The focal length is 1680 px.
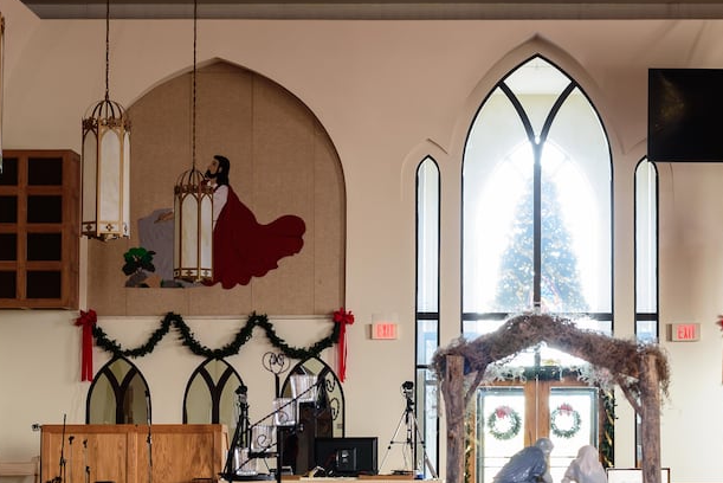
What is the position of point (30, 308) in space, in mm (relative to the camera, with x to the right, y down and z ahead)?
(-3071, 628, 16084)

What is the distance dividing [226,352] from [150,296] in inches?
36.2

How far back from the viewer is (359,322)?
16.0m

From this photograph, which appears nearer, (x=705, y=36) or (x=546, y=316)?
(x=546, y=316)

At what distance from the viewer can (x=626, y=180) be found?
1600 centimetres

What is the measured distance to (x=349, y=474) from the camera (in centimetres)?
1415

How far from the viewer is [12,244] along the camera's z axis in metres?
16.0

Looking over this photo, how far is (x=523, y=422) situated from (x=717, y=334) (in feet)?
6.75

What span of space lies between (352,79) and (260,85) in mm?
946

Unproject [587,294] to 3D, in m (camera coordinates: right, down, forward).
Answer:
(2.20, 0.51, 16.32)

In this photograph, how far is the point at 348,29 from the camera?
1629cm

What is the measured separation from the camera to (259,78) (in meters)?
16.5

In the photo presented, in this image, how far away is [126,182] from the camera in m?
12.9

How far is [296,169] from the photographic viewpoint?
1646 centimetres

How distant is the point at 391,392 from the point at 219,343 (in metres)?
1.72

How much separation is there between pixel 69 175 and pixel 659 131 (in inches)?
216

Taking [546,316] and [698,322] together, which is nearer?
[546,316]

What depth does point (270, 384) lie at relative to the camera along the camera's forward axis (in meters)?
16.2

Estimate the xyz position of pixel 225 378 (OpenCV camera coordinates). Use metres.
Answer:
(-1.28, 1.30, 16.18)

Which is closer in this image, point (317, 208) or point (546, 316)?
point (546, 316)

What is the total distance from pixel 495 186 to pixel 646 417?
11472mm
